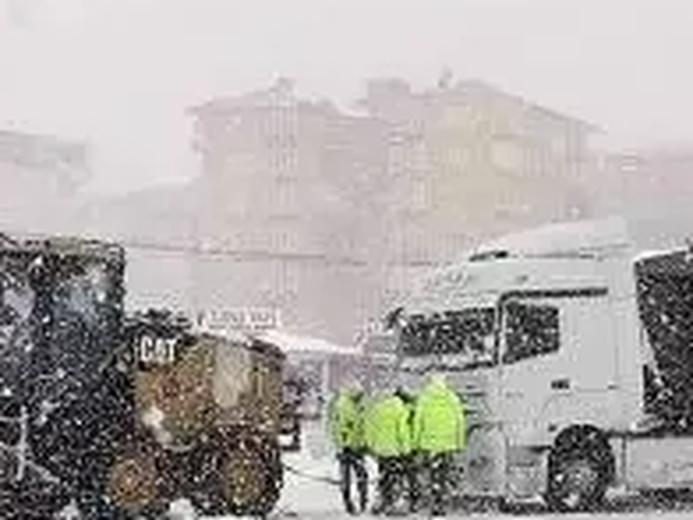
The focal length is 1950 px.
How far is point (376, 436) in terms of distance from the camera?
24176 millimetres

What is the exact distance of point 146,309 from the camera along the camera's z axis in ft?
79.1

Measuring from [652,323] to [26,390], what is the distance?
8.22m

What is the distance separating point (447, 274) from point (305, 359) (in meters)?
37.9

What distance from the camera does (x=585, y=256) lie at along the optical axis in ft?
84.6

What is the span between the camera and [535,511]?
25.2 meters

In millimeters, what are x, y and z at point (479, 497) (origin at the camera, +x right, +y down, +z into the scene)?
(1781, 3198, 26190)

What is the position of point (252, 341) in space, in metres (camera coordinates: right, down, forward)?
(-1.14, 1.01, 24.29)

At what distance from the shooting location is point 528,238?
27.0 meters

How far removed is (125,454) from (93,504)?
701mm

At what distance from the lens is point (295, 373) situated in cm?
2538

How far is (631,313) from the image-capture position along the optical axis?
25517 mm

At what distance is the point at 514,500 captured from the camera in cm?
2641

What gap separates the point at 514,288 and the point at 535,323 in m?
0.56

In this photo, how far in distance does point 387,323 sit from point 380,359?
1.81ft

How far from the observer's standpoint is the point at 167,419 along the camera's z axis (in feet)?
76.5

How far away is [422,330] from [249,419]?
11.5 feet

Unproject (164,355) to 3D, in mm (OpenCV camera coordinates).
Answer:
(-2137, 1136, 23406)
